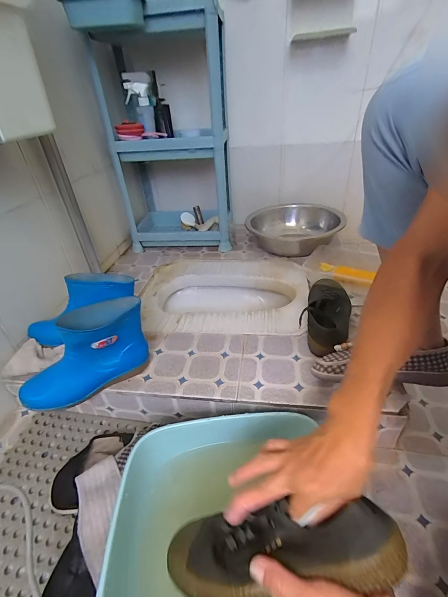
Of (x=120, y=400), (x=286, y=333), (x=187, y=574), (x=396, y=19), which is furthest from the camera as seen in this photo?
(x=396, y=19)

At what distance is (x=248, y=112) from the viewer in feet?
3.43

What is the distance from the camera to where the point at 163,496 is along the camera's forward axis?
44.4 centimetres

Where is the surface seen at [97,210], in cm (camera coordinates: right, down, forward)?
(-43.3, -30.1, 99.9)

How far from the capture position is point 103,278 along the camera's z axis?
2.123ft

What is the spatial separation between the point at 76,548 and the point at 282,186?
121.5 cm

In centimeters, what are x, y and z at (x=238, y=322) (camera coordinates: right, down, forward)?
(3.7, 6.1, 72.8)

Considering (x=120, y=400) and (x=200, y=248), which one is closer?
(x=120, y=400)

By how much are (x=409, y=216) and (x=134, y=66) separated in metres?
1.00

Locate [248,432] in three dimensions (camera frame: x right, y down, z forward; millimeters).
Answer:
(40, 223, 484)

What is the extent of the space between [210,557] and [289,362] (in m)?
0.35

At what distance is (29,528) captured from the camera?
480mm

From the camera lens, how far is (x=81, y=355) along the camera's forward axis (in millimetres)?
536

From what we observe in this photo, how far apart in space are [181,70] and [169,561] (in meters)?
1.23

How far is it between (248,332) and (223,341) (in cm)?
6.7

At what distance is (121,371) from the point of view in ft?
1.89

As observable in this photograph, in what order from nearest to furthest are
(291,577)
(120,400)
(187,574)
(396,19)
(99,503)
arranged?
(291,577) < (187,574) < (99,503) < (120,400) < (396,19)

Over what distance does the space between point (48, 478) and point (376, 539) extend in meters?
0.56

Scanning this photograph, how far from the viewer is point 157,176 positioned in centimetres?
113.7

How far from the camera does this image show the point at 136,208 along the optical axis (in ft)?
4.27

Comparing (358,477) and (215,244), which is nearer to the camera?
(358,477)

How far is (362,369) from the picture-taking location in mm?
325
